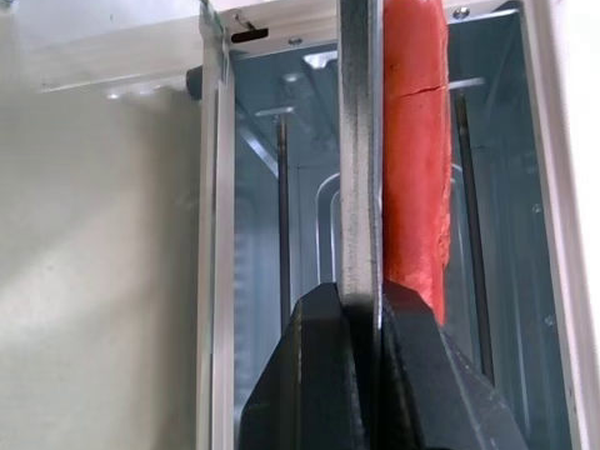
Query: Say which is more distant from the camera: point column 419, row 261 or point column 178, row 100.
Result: point column 178, row 100
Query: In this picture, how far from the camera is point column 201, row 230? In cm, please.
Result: roughly 22.8 cm
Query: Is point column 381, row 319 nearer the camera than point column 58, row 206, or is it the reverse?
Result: point column 381, row 319
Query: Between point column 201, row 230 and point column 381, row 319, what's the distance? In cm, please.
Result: roughly 16.6 cm
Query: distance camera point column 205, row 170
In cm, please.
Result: roughly 23.3 cm
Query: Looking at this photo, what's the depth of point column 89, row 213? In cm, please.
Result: roughly 22.2 cm
